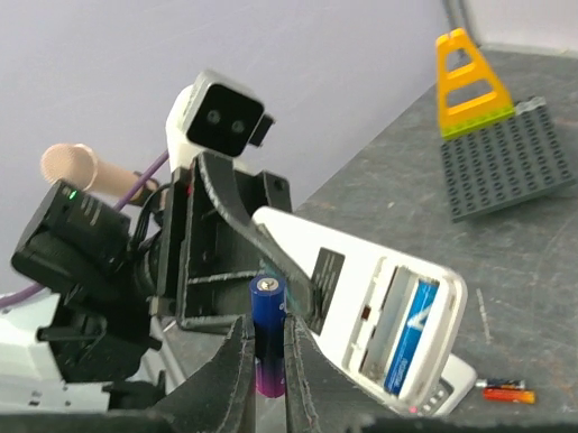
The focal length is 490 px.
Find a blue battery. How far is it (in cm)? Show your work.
Pixel: (412, 330)
Edge pixels: (390, 392), (429, 282)
Span in the image = sqrt((429 - 390)^2 + (392 - 282)^2) = 117 px
Real span: about 4.3 cm
Distance = focal length * real span / span in the image = 490 * 4.3 / 117 = 18.0 cm
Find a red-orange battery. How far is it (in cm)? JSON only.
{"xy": [504, 395], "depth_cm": 43.4}
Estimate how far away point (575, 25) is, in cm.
67.1
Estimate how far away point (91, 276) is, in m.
0.314
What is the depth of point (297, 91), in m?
0.760
